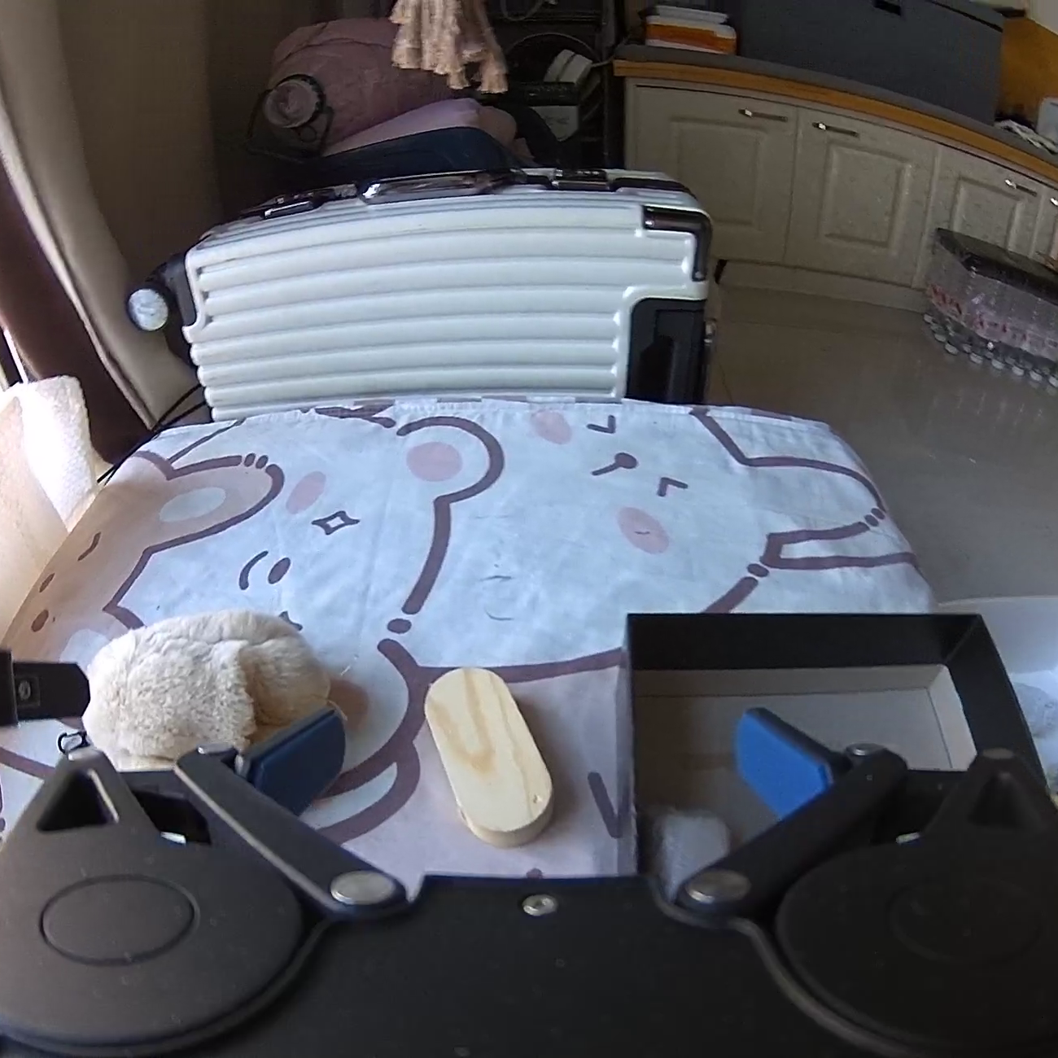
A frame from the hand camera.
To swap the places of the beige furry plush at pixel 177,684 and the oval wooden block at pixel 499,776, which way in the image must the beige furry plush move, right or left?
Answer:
Right
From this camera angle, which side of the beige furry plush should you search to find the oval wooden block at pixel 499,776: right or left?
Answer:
Right
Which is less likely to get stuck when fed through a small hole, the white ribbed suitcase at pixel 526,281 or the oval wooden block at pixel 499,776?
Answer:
The oval wooden block
